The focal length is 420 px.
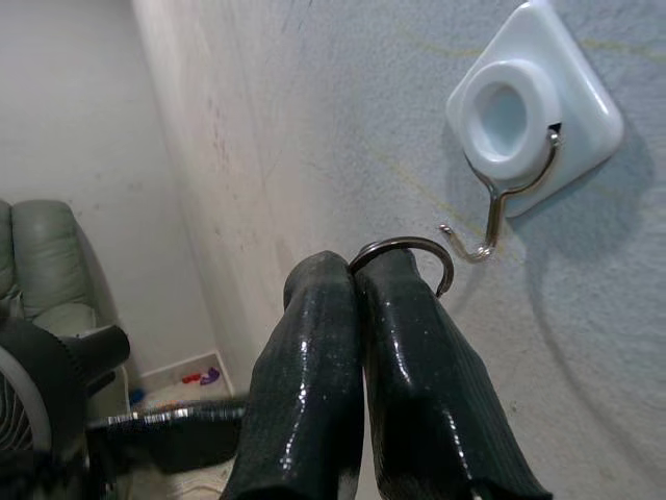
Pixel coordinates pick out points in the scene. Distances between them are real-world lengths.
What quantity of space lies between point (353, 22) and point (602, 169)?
13.2 cm

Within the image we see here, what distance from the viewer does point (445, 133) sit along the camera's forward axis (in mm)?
150

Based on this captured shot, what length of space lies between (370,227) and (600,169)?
0.12 m

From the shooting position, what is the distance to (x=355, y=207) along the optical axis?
23.2 centimetres

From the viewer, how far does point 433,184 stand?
6.47 inches

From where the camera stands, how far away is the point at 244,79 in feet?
1.22

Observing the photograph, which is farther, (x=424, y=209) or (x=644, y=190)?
(x=424, y=209)

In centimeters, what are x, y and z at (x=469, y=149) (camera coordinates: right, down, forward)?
(4.1, -2.8, 12.6)

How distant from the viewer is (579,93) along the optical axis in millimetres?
99

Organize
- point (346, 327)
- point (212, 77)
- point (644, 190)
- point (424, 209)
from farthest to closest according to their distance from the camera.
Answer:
point (212, 77) → point (424, 209) → point (644, 190) → point (346, 327)

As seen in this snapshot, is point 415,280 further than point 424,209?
No

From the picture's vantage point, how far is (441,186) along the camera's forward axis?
160 mm

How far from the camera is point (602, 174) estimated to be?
4.03 inches

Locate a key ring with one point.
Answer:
[407, 254]

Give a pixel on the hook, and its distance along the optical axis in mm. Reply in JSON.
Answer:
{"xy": [497, 213], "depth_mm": 131}

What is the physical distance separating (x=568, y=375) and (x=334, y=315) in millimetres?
96

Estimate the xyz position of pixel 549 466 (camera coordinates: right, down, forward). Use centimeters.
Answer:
(7.4, 7.6, 14.3)

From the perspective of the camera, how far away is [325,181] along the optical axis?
261 millimetres

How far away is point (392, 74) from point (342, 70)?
0.148 feet
